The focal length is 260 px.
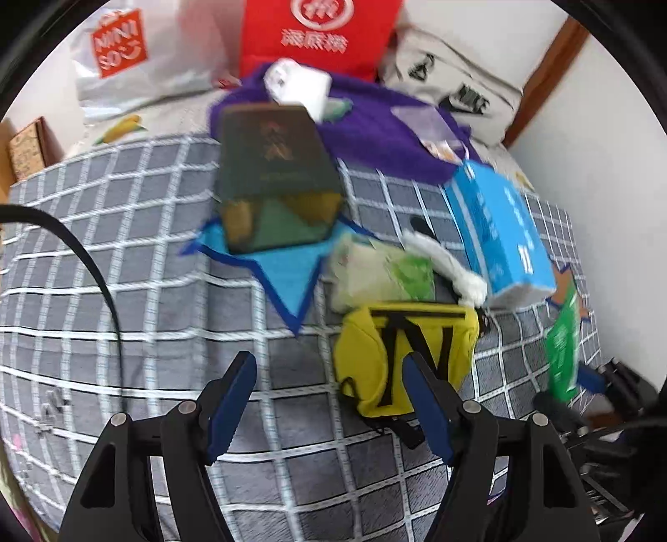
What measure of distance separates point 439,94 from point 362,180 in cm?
29.5

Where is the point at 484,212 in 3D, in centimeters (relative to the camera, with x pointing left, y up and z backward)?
(-15.2, 7.6, -20.9)

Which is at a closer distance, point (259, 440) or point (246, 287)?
point (259, 440)

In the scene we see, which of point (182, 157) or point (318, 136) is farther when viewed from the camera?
point (182, 157)

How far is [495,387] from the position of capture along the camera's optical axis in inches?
7.24

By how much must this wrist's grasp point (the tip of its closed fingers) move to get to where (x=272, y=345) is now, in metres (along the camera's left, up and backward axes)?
(0.035, -0.001, -0.026)

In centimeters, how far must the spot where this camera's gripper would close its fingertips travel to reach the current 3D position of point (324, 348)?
3.4

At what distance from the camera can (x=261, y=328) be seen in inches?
6.30

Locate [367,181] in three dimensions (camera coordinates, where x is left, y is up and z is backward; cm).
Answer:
(-3.9, 10.8, -24.1)

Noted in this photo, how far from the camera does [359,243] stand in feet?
0.572

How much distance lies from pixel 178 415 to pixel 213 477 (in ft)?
0.296

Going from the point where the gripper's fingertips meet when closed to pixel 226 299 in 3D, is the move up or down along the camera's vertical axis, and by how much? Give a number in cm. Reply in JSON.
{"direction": "up", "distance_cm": 2.8}

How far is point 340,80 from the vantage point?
307 mm

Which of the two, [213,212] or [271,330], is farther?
[213,212]

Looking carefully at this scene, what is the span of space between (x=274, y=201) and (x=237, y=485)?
6.75 inches

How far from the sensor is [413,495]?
13.3 centimetres

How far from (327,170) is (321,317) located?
0.321ft

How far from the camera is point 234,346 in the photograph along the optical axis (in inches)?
5.92

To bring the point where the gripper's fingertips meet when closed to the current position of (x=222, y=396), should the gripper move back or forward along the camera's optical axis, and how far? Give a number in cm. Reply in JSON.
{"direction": "back", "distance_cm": 5.4}

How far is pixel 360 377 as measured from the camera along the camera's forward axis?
142 mm

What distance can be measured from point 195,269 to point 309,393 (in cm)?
11.2

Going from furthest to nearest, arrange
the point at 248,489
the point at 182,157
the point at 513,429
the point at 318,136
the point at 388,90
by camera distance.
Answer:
the point at 388,90, the point at 182,157, the point at 318,136, the point at 248,489, the point at 513,429

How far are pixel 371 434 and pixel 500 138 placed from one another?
0.611 m

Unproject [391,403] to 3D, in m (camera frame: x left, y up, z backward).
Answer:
(-0.040, -0.073, -0.148)

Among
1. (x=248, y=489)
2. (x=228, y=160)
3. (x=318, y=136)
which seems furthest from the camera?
(x=318, y=136)

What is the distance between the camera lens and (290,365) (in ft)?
0.505

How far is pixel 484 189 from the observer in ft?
0.695
